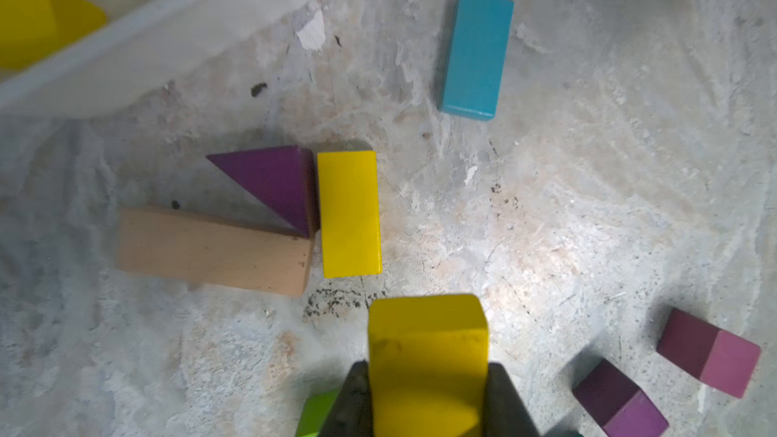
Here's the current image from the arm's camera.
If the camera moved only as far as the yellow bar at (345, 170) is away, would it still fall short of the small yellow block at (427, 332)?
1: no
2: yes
1
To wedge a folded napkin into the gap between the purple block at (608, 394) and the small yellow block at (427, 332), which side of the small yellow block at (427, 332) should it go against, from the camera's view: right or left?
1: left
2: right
2
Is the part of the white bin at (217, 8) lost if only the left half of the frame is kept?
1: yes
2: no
2
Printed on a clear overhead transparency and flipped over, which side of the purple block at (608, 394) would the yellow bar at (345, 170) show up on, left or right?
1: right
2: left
1
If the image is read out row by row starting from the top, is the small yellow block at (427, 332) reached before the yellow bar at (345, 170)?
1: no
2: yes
1
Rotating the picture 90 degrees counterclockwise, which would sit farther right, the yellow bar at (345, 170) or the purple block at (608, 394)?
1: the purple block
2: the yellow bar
1
